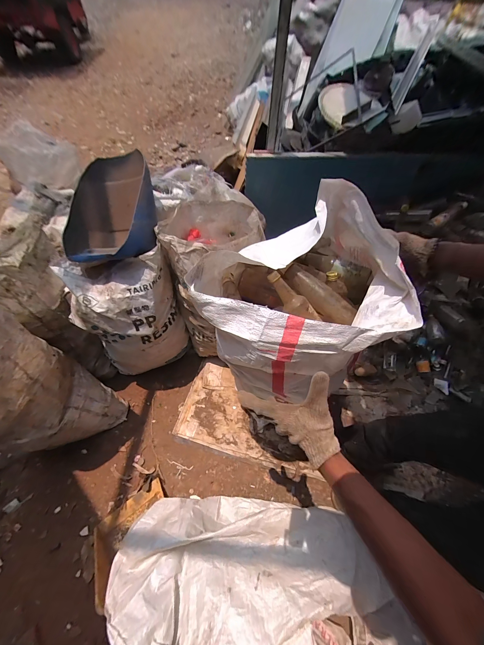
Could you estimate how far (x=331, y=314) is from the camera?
0.564m

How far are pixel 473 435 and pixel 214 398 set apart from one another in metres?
0.925

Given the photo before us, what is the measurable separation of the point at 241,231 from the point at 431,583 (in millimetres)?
978

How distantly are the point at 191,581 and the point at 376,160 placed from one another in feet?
5.752

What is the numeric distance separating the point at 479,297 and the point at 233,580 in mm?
1445

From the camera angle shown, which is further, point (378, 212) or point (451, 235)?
point (378, 212)

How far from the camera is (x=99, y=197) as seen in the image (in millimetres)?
901

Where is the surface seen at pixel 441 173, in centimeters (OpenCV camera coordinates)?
(92.4, -69.2, 111.9)

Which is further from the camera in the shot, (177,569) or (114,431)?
(114,431)

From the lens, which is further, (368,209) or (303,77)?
(303,77)

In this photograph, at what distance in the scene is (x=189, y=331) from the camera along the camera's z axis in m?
1.135

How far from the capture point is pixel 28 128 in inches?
48.55

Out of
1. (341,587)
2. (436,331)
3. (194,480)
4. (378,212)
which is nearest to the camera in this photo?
(341,587)

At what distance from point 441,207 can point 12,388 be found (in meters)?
1.882

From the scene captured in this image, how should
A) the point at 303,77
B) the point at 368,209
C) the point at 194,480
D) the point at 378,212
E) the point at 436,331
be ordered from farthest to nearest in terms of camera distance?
the point at 303,77 > the point at 378,212 > the point at 436,331 > the point at 194,480 > the point at 368,209

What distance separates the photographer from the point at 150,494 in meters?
0.978

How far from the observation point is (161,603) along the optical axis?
68.0 cm

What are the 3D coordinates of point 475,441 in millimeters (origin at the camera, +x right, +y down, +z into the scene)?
(487, 250, 504)

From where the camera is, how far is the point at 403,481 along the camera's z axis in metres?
0.969

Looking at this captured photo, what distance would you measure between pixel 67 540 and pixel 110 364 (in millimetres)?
680

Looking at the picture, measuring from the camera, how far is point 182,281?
3.011 ft

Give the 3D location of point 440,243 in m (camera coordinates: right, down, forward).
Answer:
(0.388, -0.155, 0.470)

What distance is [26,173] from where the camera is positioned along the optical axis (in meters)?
1.120
